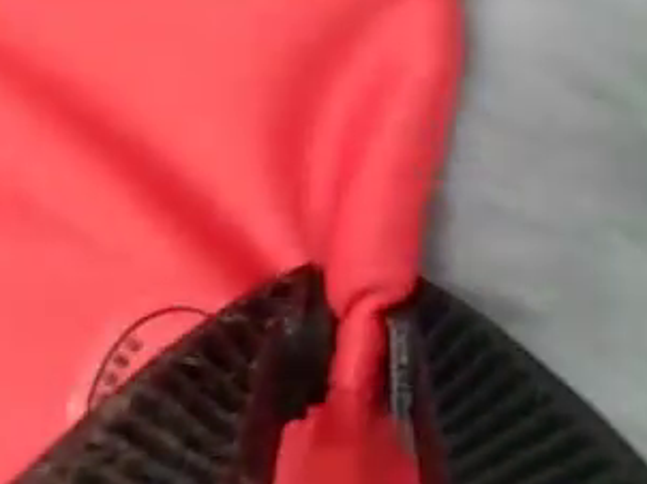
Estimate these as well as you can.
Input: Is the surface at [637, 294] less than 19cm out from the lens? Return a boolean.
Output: true
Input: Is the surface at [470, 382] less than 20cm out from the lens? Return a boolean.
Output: true
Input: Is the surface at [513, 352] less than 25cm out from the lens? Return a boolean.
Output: true
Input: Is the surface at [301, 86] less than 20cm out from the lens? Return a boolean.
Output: true
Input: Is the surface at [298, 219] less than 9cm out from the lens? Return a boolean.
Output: false
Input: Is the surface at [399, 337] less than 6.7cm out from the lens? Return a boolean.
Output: false
